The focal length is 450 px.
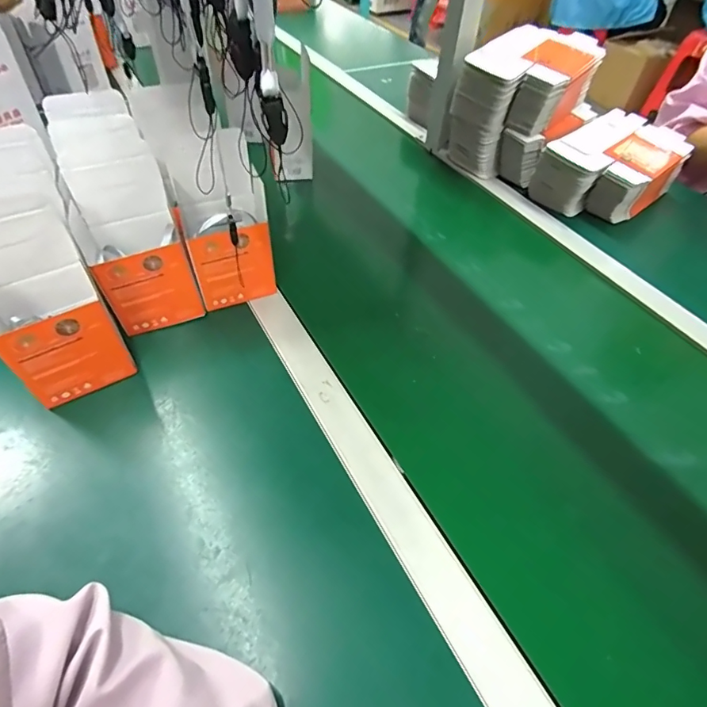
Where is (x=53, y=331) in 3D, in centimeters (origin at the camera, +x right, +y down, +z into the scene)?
(-25.7, -1.9, 38.4)

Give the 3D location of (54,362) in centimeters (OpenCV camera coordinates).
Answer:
(-26.8, 0.8, 40.3)

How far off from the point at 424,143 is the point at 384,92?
372 millimetres

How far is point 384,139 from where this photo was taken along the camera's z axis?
1019 mm

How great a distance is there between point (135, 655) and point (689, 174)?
1.127 m

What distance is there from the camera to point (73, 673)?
237mm

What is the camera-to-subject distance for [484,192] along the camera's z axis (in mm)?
769

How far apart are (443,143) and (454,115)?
0.068 metres

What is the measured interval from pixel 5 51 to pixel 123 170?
21.0 centimetres

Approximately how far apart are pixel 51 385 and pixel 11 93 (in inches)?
13.79

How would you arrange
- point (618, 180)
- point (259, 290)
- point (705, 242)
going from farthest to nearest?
point (705, 242) > point (618, 180) > point (259, 290)

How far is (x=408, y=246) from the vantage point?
38.50 inches

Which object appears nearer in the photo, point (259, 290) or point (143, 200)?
point (143, 200)

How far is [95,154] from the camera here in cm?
42.0

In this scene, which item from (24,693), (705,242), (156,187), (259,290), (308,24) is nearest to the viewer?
(24,693)

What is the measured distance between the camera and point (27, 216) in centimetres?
37.3

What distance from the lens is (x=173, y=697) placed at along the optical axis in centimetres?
24.9

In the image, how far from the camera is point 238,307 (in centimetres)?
53.7

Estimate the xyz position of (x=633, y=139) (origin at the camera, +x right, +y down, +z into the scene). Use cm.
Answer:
(44.5, -34.0, 71.2)

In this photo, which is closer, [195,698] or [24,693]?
[24,693]

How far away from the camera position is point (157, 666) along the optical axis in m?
0.257

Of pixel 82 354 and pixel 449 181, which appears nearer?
pixel 82 354

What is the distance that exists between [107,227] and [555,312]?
2.476 ft
